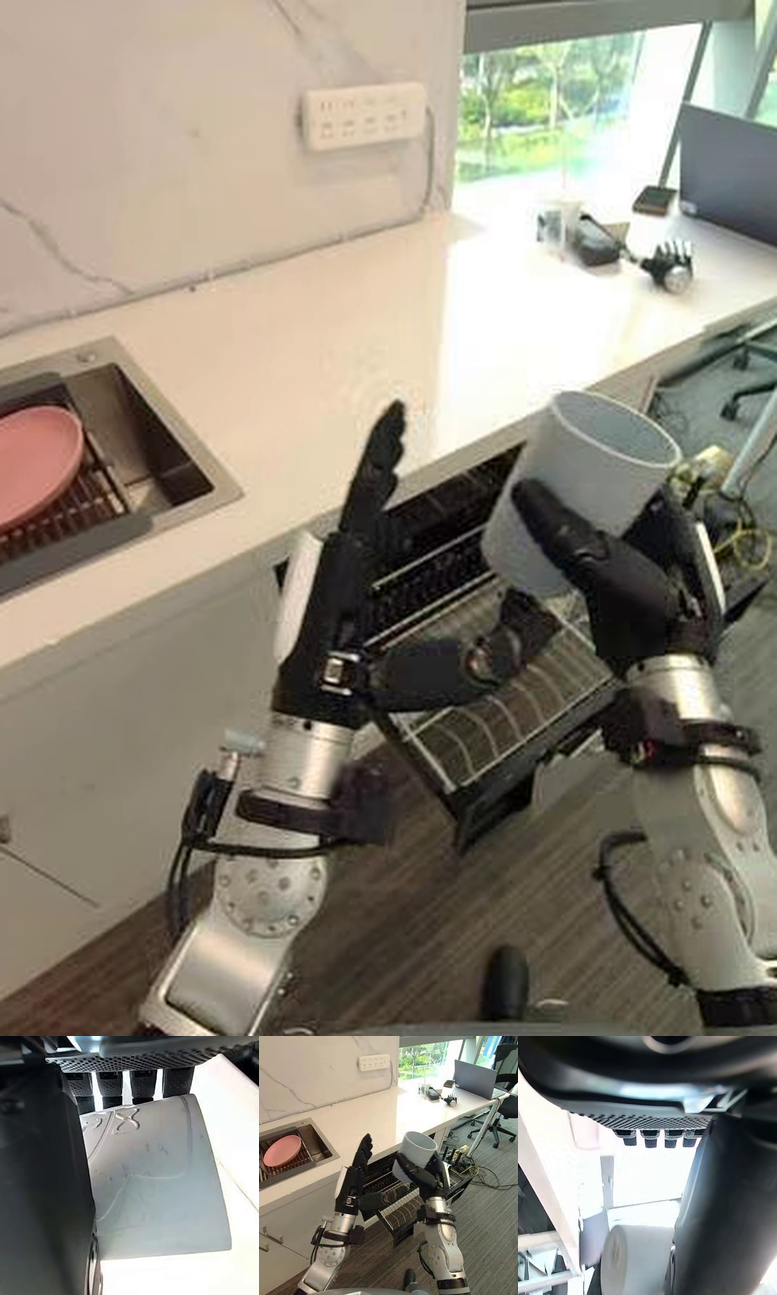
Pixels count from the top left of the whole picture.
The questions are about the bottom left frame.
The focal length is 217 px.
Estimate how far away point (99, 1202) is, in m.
0.092
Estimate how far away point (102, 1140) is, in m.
0.106
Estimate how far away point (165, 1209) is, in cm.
8.6
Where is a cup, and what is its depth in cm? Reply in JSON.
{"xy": [154, 1176], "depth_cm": 9.0}
